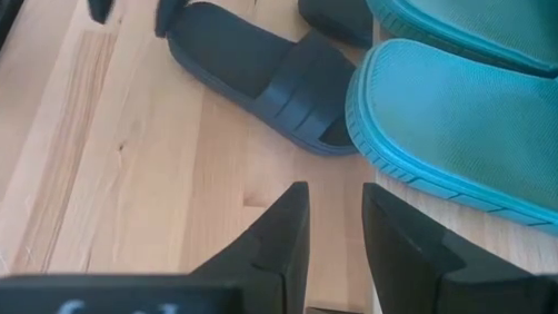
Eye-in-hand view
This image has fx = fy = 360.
Given 21 cm, is the point at [100, 236] nearer the camera than that? True or false? False.
What's the distance to the point at [148, 2] from the camera position, in centimetres? 40.5
What depth does the camera see the point at [318, 107] at, in centimetres? 31.9
is the point at [398, 280] behind the point at [211, 197] depth-wise
True or false? False.
From where the camera stands, is the point at [168, 205] or the point at [166, 51] closer? point at [168, 205]
